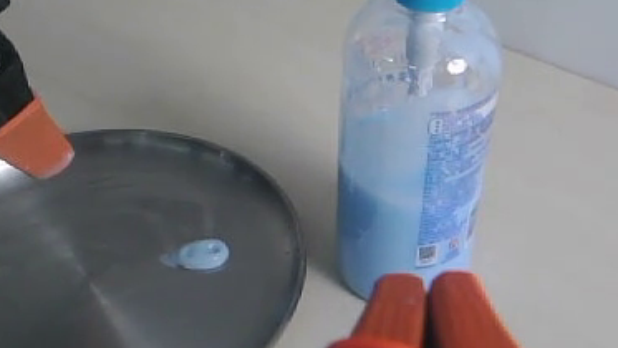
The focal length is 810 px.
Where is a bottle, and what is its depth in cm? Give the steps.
Position in the image: (424, 58)
Endpoints: (344, 78), (500, 83)
Apparent size = √((500 - 344)² + (83 - 78)²) = 156 px
True size ≈ 8.3 cm
Depth = focal length × true size / apparent size = 810 × 8.3 / 156 = 43.1 cm
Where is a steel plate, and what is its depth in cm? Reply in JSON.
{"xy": [52, 340], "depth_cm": 46.4}
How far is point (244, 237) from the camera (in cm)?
53.5
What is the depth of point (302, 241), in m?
0.52
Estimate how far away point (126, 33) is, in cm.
71.9
